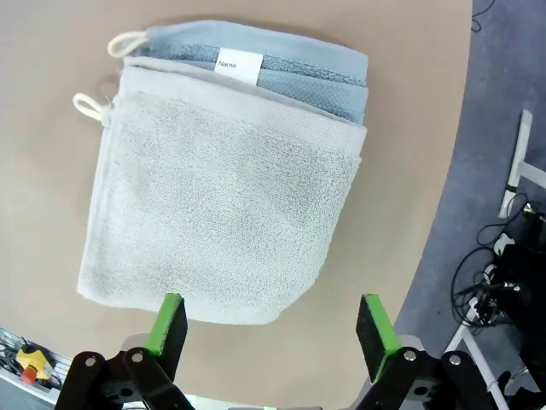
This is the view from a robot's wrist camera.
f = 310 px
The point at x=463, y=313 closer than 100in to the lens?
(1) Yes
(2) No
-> (1) Yes
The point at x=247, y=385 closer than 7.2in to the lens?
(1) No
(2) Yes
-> (1) No
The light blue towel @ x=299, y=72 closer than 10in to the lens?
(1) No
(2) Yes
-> (2) Yes
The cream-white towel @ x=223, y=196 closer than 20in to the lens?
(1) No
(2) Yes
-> (2) Yes
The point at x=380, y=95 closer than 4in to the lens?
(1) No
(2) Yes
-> (1) No
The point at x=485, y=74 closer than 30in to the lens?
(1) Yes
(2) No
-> (2) No
